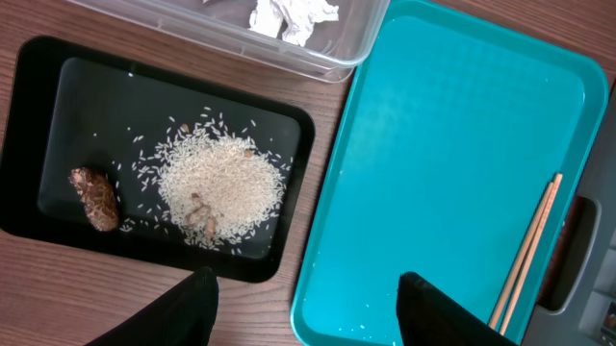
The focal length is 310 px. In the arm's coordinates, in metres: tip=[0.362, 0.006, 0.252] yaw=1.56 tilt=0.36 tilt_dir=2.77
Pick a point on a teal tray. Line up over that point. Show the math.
Teal tray: at (474, 114)
Spot straight below the gripper: (277, 176)
Offset right in the image ≈ 0.229 m
Offset up in the image ≈ 0.073 m
Image right, in the arm's axes = (cos(yaw), sin(yaw)) = (cos(1.56), sin(1.56)) = (0.011, 1.000)
Image up, in the arm's axes = (-sin(yaw), cos(yaw)) = (-1.000, 0.011)
Move = offset right * image right + offset up * image up = 0.229 * (0.011, 1.000) + 0.073 * (-1.000, 0.011) = (-0.070, 0.230) m
Target = tip + move = (0.362, 0.006) + (-0.070, 0.230) = (0.292, 0.236) m
Length of the move = sqrt((-0.070)^2 + 0.230^2) = 0.240 m
Lined up before moving (within 0.02 m)? 0.240 >= 0.02, so no
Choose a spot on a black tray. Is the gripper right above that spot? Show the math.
Black tray: at (89, 92)
Spot straight below the gripper: (277, 176)
Offset right in the image ≈ -0.191 m
Offset up in the image ≈ 0.087 m
Image right, in the arm's axes = (cos(yaw), sin(yaw)) = (cos(1.56), sin(1.56)) = (0.011, 1.000)
Image up, in the arm's axes = (-sin(yaw), cos(yaw)) = (-1.000, 0.011)
Move = offset right * image right + offset up * image up = -0.191 * (0.011, 1.000) + 0.087 * (-1.000, 0.011) = (-0.089, -0.190) m
Target = tip + move = (0.362, 0.006) + (-0.089, -0.190) = (0.273, -0.184) m
Length of the move = sqrt((-0.089)^2 + (-0.190)^2) = 0.210 m
Lined up (within 0.02 m)? 0.210 >= 0.02, so no
